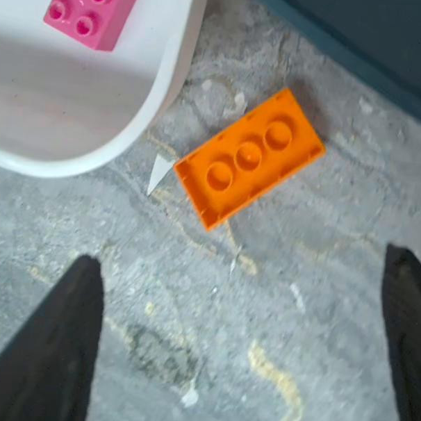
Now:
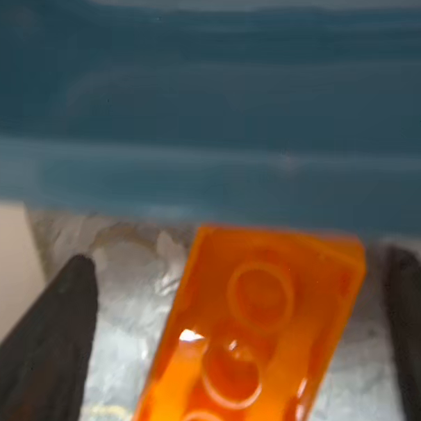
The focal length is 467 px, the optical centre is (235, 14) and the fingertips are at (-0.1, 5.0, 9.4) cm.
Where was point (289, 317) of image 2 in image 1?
[285, 150]
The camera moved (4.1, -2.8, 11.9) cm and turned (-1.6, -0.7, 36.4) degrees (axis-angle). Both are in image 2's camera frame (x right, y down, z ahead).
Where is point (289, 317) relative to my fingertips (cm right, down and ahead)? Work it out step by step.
Same point in image 1: (285, 150)
Lens distortion: small
Corrected for the turn = (285, 150) rotated by (1.6, 0.7, -36.4) degrees = (357, 80)
Parallax in y = 80 - 317 = -237 px
Pixels from centre = 80 - 14 = 66 px
Depth = (focal length * move down - pixels from centre * move ahead) / parallax = (467 * (-2.8) - 66 * 11.9) / (-237) = (-1307.6 - 785.4) / (-237) = -2093 / (-237) = 8.8 cm
Right of the camera ≈ 1.0 cm
Down from the camera ≈ 5.4 cm
From the fingertips = (right, down, depth) - fingertips = (1.0, 5.4, 8.8) - (-0.1, 5.0, 9.4) = (1.1, 0.4, -0.6) cm
Between the fingers? yes
